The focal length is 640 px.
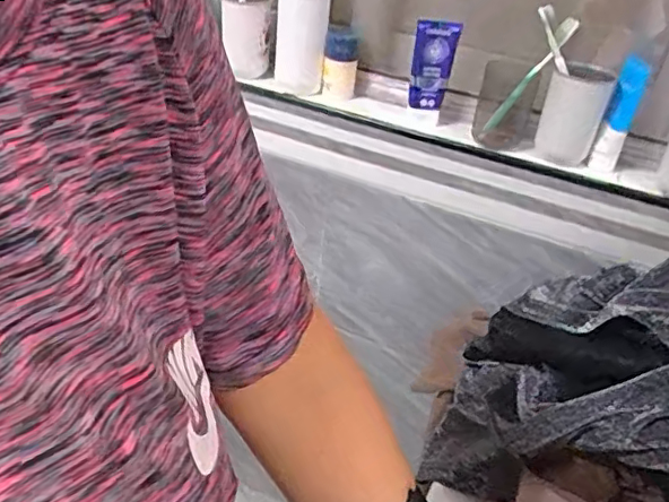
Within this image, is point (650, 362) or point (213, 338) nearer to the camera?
point (213, 338)

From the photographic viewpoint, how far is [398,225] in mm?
1005

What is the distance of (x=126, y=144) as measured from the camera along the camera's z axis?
0.826ft

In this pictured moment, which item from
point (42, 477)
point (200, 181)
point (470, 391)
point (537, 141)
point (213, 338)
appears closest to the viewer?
point (42, 477)

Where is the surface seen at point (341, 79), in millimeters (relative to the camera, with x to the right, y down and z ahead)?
(11, -257, 957)

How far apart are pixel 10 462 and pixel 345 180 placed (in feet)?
2.821

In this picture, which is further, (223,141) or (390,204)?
(390,204)

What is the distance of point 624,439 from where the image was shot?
53.8 centimetres

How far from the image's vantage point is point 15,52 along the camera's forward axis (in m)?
0.197

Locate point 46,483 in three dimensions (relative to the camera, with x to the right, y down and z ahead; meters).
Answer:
(-0.098, 0.079, 0.217)

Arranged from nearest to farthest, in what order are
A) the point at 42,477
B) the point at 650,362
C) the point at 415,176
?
the point at 42,477 < the point at 650,362 < the point at 415,176

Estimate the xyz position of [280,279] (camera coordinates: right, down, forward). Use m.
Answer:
(-0.029, 0.015, 0.341)

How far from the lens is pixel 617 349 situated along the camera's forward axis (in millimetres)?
575

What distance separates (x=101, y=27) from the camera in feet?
0.756

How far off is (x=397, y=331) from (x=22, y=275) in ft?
2.983

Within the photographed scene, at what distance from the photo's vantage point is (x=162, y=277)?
283mm

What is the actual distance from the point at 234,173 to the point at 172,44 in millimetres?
73

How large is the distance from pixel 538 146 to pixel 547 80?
0.093 meters

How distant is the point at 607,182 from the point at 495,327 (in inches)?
12.37

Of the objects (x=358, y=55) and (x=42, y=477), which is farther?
(x=358, y=55)

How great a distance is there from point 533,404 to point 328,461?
29.6 cm

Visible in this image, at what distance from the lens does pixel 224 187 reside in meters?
0.307

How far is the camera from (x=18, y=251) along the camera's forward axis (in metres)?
0.199
